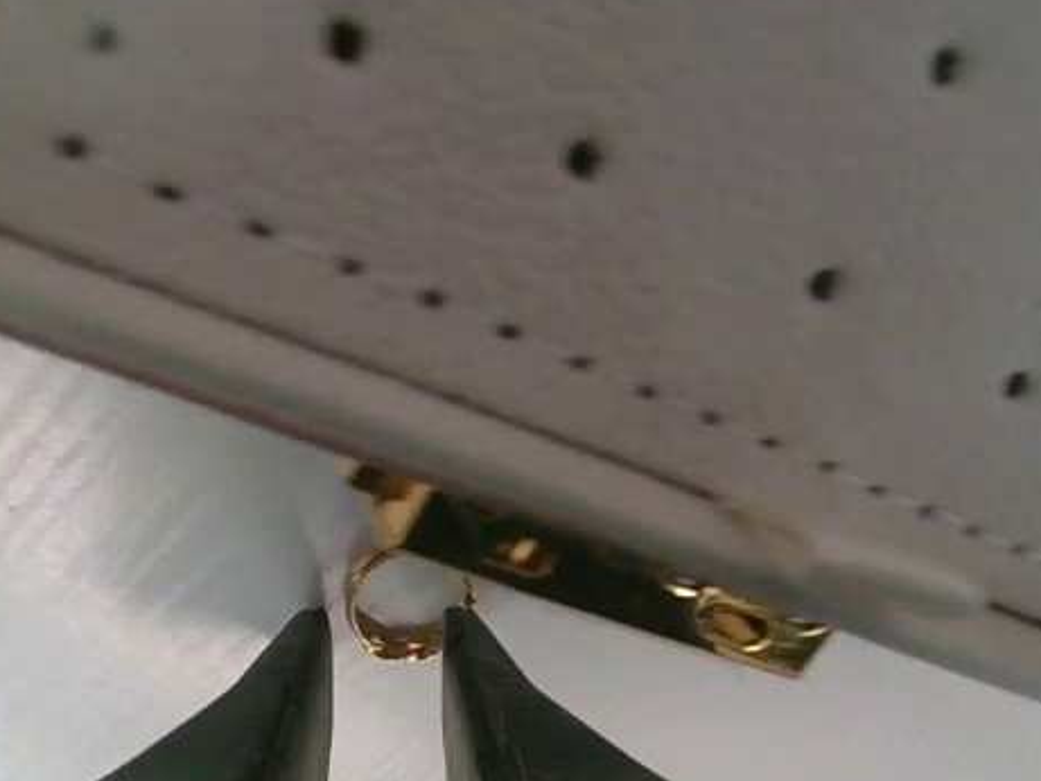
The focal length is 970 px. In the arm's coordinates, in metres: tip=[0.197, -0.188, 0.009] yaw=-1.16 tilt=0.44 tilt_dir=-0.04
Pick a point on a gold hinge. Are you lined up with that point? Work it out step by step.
Gold hinge: pixel (583, 574)
Spot straight below the gripper: (379, 620)
Error right in the picture ≈ -0.001 m
Error up in the picture ≈ 0.054 m
Picture right, in the arm's axes = (cos(yaw), sin(yaw)) = (cos(-1.16), sin(-1.16)) = (0.399, -0.917)
Picture up, in the arm's axes = (-sin(yaw), cos(yaw)) = (0.917, 0.399)
Move = error right × picture right + error up × picture up = -0.001 × (0.399, -0.917) + 0.054 × (0.917, 0.399) = (0.049, 0.022) m
Goal = tip + move = (0.197, -0.188) + (0.049, 0.022) = (0.246, -0.166) m
Distance to move = √(0.049² + 0.022²) = 0.054 m
Lined up (within 0.02 m)? 0.054 ≥ 0.02, so no
